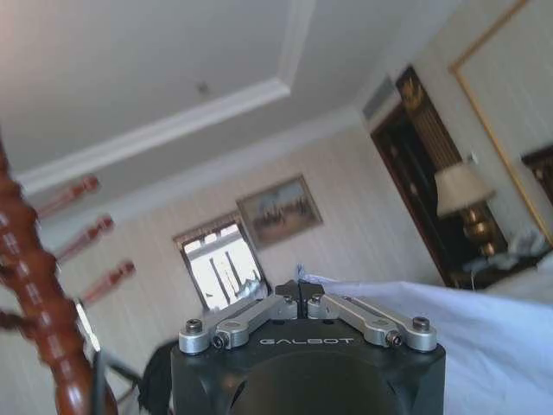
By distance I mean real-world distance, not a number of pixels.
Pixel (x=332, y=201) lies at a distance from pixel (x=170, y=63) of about 92.2 in.
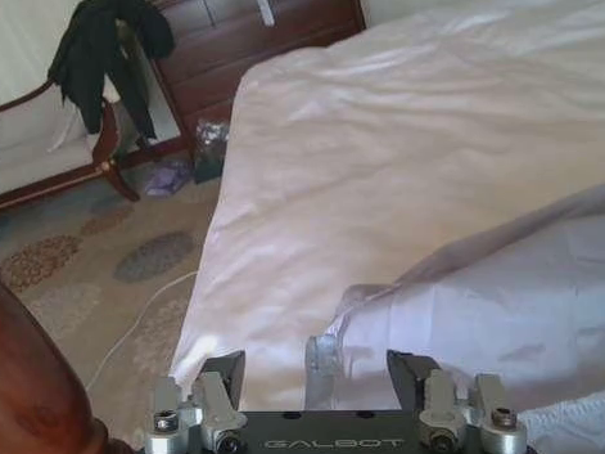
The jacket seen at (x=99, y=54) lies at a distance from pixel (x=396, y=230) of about 93.5 in.
